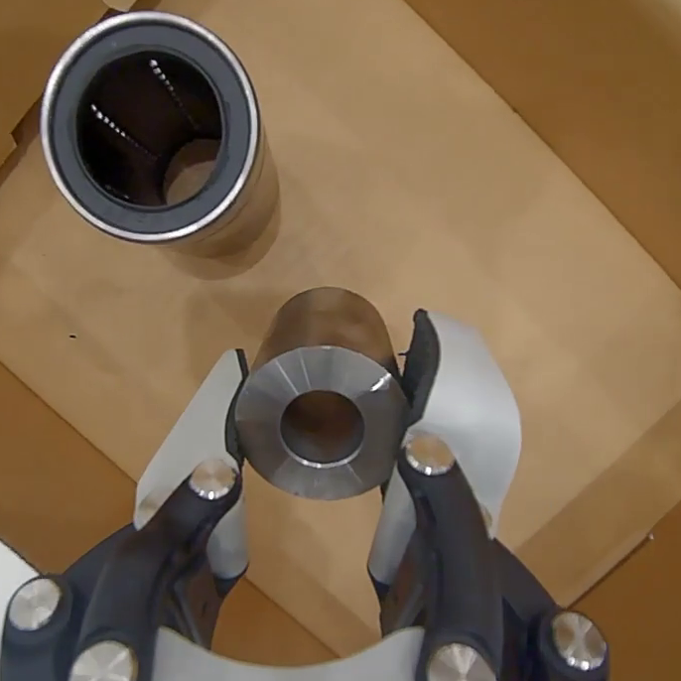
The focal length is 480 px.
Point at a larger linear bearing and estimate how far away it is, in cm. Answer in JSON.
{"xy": [152, 138], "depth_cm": 14.4}
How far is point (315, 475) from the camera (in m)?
0.105
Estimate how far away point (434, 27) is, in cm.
15.9
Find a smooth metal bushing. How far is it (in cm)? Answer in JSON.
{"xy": [322, 436], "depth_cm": 10.5}
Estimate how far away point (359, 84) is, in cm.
16.5
